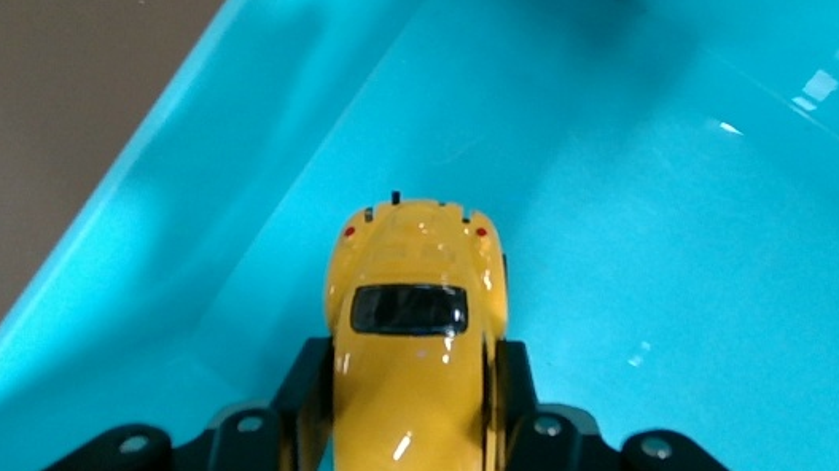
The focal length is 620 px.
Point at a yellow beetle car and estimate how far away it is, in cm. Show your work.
Position in the image: (417, 299)
Edge pixels: (335, 362), (494, 362)
Size in pixels = 494 - 335 = 159 px
True size ≈ 3.7 cm
Depth = focal length · true size / size in pixels = 620 · 3.7 / 159 = 14.4 cm
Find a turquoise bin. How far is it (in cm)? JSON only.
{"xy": [542, 5], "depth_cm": 24.0}
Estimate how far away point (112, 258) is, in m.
0.166
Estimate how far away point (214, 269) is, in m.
0.241
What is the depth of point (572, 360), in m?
0.232
